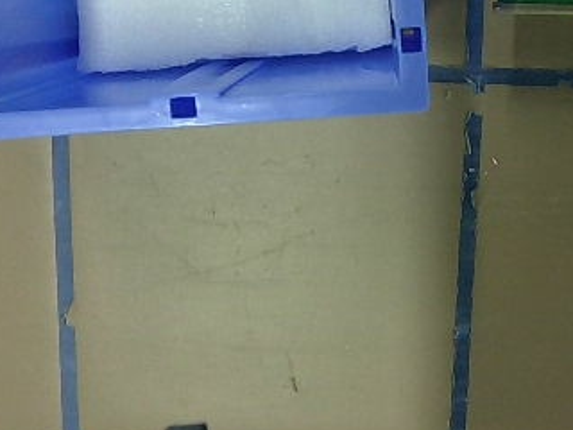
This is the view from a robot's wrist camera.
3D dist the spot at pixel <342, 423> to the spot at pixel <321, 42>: 24.6 centimeters
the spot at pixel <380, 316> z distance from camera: 51.6 centimeters
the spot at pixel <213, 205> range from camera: 50.9 centimeters
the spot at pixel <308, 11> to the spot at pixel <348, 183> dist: 11.3 centimeters
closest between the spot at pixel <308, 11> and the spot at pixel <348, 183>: the spot at pixel <308, 11>
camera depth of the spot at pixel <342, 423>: 53.9 centimeters
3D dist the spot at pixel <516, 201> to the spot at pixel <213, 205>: 18.0 centimeters
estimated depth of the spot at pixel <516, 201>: 48.6 centimeters
